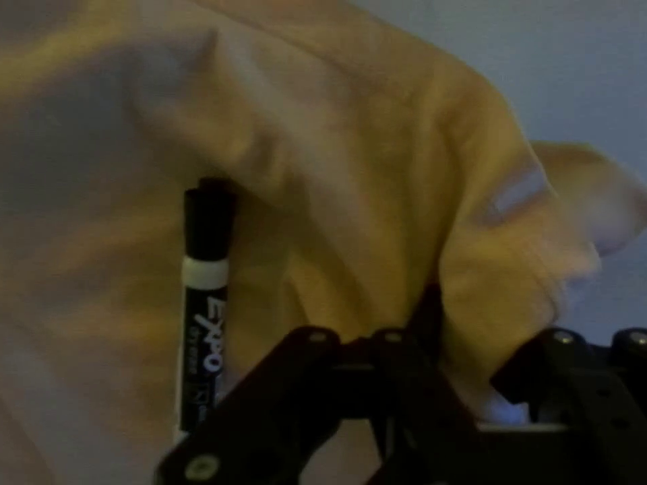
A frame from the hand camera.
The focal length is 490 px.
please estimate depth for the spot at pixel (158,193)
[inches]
8.0in.
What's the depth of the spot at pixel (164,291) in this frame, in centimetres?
21.6cm.
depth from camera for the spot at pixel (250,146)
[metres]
0.177m.
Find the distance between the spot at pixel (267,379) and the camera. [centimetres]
11.0cm.
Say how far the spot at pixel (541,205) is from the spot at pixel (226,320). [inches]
5.2in.
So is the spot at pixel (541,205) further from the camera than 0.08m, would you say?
Yep.
